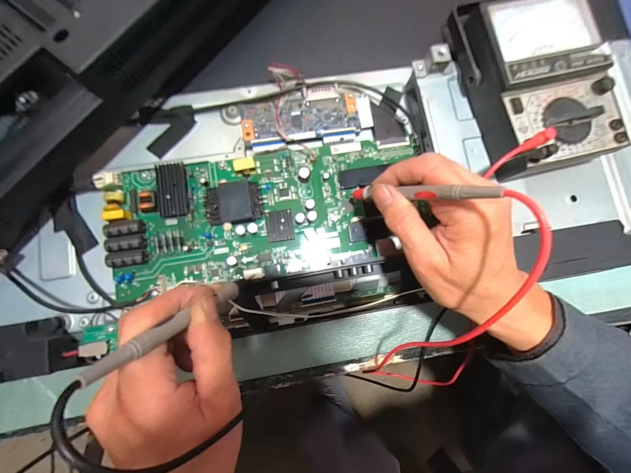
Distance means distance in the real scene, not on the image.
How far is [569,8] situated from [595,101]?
0.097 m

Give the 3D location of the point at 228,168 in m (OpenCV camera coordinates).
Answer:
(-0.086, -0.067, 0.276)

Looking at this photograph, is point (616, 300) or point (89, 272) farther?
point (616, 300)

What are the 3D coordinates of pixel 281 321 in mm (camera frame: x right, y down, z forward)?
(-34, 87, 287)

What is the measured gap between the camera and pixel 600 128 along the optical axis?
26.3 cm

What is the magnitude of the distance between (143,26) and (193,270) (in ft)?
0.662

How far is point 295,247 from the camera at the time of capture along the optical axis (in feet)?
0.881

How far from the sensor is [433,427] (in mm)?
569

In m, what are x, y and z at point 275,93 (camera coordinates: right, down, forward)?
(-0.042, -0.149, 0.293)

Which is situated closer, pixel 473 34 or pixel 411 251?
pixel 411 251

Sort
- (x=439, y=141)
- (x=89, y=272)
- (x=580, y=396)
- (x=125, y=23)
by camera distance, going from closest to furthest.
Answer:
(x=580, y=396) < (x=125, y=23) < (x=89, y=272) < (x=439, y=141)

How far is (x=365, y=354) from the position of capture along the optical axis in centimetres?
30.7

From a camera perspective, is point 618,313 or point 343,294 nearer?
point 343,294

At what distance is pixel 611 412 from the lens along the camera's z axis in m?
0.190

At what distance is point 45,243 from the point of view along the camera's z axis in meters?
0.266

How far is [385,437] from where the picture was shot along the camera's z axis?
55.9 centimetres

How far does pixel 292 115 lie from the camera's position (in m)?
0.286

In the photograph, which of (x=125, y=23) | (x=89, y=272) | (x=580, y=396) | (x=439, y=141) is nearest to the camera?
(x=580, y=396)

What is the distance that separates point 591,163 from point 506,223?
0.239 metres

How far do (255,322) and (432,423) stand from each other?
0.510 m

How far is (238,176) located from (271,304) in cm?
12.8

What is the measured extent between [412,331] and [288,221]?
0.602 ft

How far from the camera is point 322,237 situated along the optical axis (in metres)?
0.271
